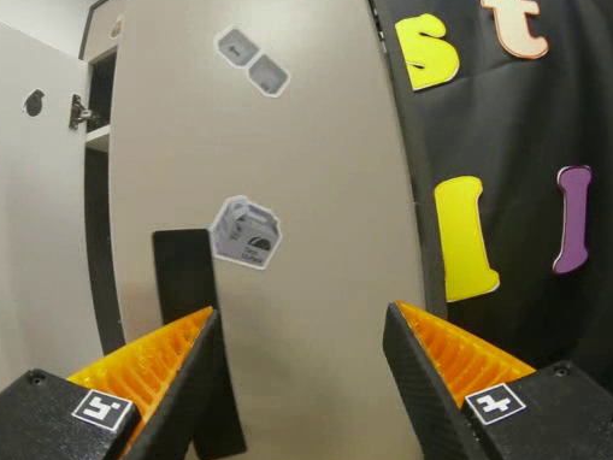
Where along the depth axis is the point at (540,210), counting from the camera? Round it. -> Around 81 centimeters.
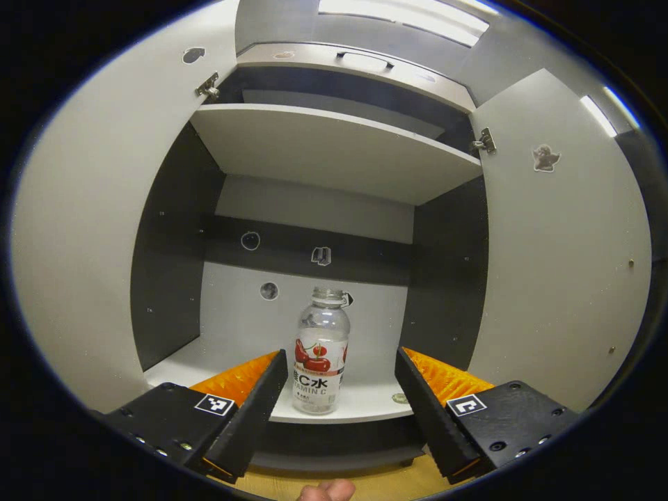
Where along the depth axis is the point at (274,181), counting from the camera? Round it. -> Around 45 centimeters.
